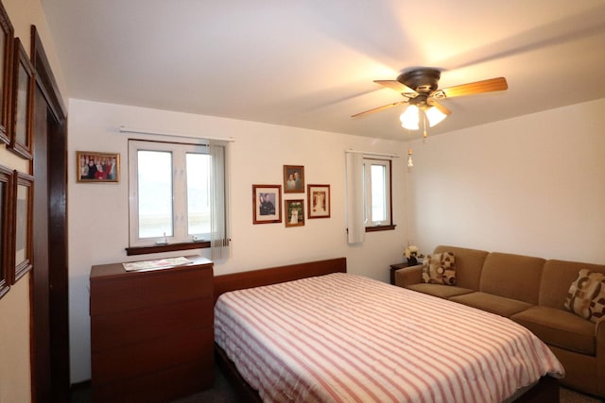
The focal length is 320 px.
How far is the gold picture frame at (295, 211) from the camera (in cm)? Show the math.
Opposite edges: (294, 199), (294, 226)
Real size ≈ 32.6 cm
Apparent size = 226 - 199 = 27 px
Depth = focal length · real size / apparent size = 320 · 32.6 / 27 = 386.4 cm
